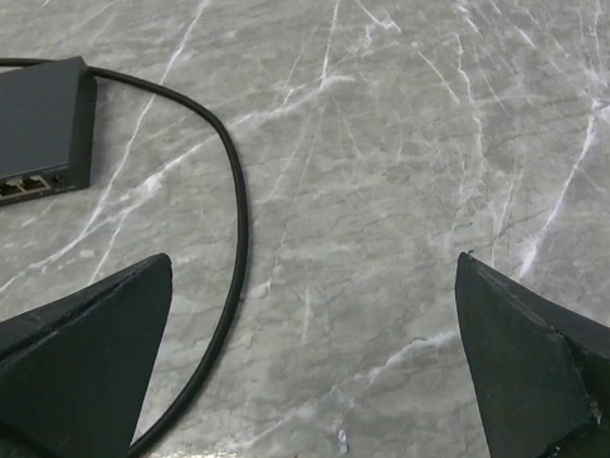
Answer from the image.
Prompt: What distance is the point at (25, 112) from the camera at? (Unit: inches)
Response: 12.6 in

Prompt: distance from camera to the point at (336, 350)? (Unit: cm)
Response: 24.0 cm

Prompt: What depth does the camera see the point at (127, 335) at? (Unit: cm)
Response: 12.1 cm

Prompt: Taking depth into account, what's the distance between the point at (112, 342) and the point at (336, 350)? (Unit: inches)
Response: 5.7 in

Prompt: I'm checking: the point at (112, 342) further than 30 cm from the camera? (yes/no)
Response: No

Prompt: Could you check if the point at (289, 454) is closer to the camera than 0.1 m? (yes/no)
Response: No

